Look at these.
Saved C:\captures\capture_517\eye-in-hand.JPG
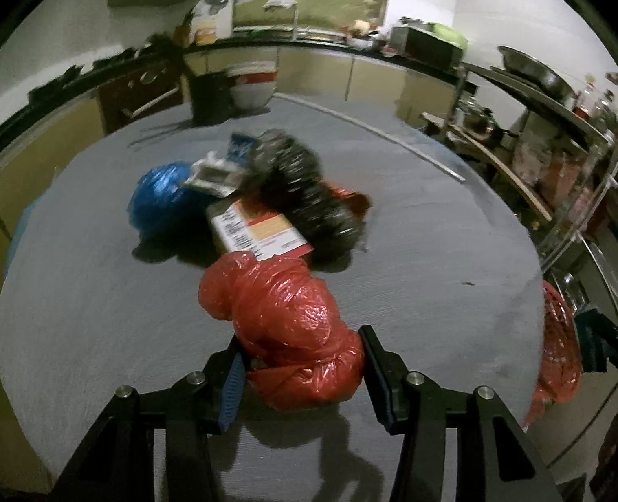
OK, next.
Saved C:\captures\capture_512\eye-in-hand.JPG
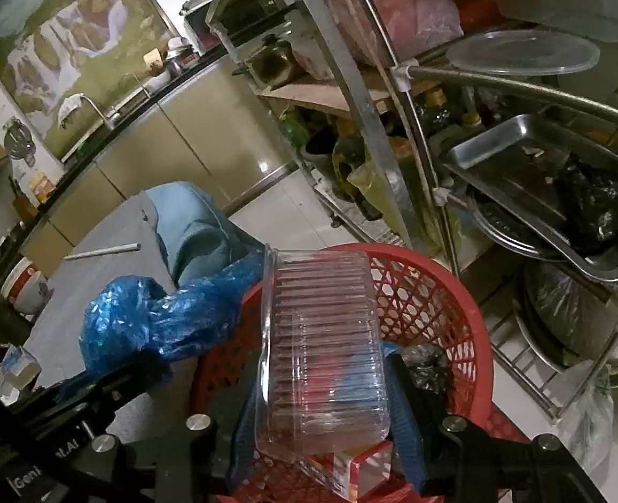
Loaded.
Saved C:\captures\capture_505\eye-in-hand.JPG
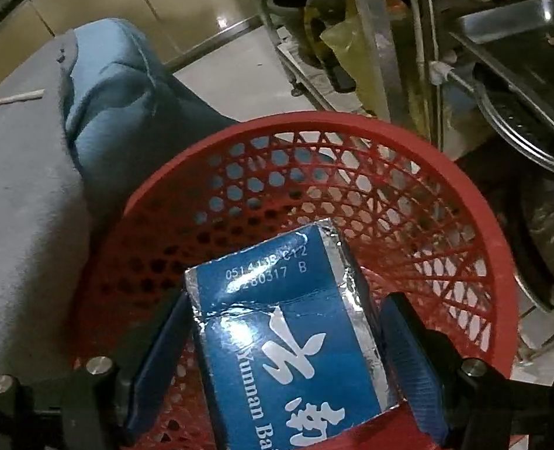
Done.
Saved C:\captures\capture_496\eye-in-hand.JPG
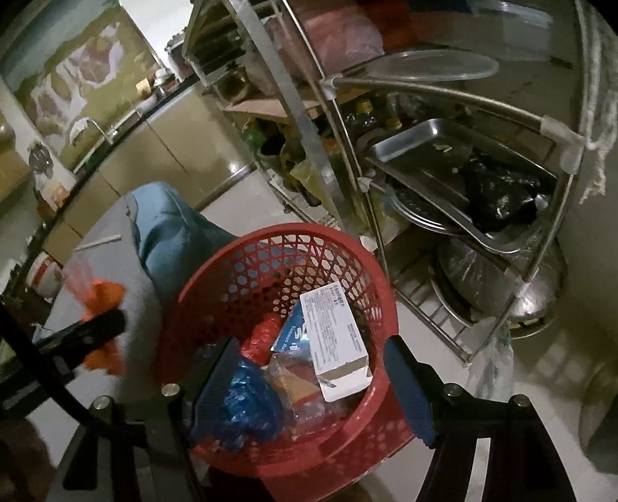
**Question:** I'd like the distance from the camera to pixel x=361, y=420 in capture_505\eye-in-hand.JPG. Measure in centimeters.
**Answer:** 8.8 cm

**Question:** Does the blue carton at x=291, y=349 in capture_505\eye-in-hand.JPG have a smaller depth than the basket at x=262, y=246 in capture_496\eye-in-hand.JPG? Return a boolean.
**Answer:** true

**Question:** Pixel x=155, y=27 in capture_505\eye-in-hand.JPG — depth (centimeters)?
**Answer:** 131.0 cm

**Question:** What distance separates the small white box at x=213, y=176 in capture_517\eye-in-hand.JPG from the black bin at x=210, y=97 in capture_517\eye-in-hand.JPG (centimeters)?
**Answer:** 31.8 cm

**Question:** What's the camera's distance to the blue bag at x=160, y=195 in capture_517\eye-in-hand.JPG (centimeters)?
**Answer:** 17.2 cm

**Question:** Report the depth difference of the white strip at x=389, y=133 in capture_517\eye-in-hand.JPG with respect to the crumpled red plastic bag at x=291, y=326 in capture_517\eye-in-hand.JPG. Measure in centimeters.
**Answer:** 37.4 cm

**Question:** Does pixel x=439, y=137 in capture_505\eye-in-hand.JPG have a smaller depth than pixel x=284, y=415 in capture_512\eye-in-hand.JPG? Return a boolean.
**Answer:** false

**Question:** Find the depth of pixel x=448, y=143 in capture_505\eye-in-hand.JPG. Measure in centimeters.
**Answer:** 54.8 cm

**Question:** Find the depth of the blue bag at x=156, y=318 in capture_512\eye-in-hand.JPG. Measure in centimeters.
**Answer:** 16.0 cm

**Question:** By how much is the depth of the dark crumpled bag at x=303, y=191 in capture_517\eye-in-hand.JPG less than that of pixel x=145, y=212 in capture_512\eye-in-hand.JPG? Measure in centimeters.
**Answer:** 33.0 cm

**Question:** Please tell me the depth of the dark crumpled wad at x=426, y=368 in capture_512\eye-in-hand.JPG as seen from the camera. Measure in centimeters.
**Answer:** 24.7 cm

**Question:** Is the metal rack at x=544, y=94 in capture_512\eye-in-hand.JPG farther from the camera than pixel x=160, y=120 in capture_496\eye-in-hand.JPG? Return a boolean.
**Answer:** false

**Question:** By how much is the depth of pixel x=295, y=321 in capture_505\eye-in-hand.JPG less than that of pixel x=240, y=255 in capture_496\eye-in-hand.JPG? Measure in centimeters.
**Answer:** 18.9 cm

